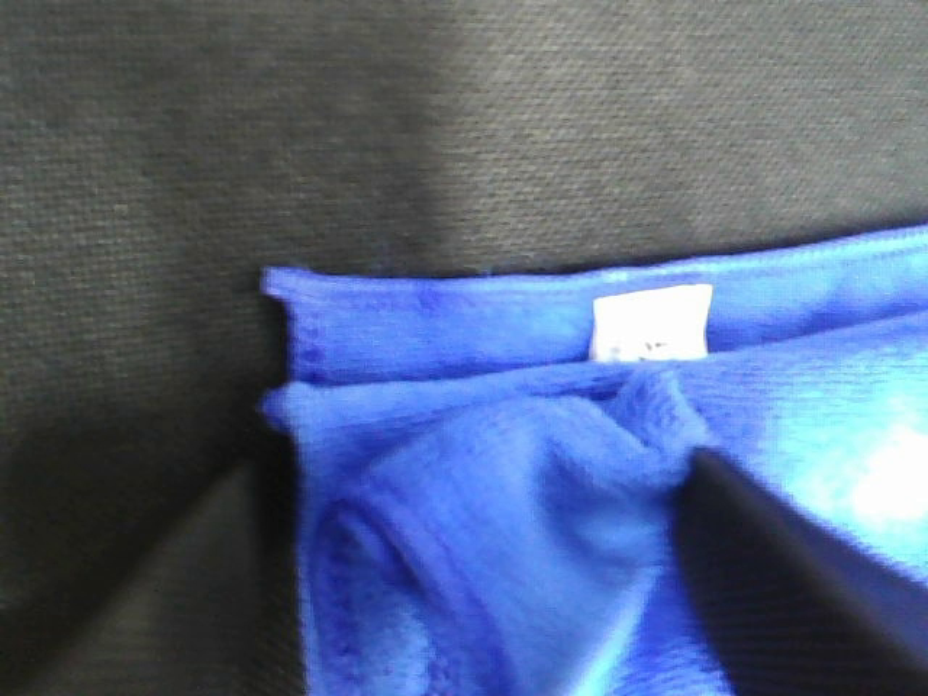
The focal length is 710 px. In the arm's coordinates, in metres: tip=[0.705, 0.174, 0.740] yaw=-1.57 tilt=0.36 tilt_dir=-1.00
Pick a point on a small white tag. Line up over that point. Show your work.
Small white tag: at (653, 324)
Spot straight below the gripper: (460, 504)
Offset right in the image ≈ 0.039 m
Offset up in the image ≈ 0.028 m
Image right, in the arm's axes = (cos(yaw), sin(yaw)) = (cos(-1.57), sin(-1.57)) = (0.001, -1.000)
Image up, in the arm's axes = (-sin(yaw), cos(yaw)) = (1.000, 0.001)
Move = offset right * image right + offset up * image up = 0.039 * (0.001, -1.000) + 0.028 * (1.000, 0.001) = (0.028, -0.039) m
New position = tip + move = (0.705, 0.174) + (0.028, -0.039) = (0.733, 0.135) m
Distance to move = sqrt(0.028^2 + (-0.039)^2) = 0.048 m
Lined up before the move (within 0.02 m)? 0.048 >= 0.02, so no
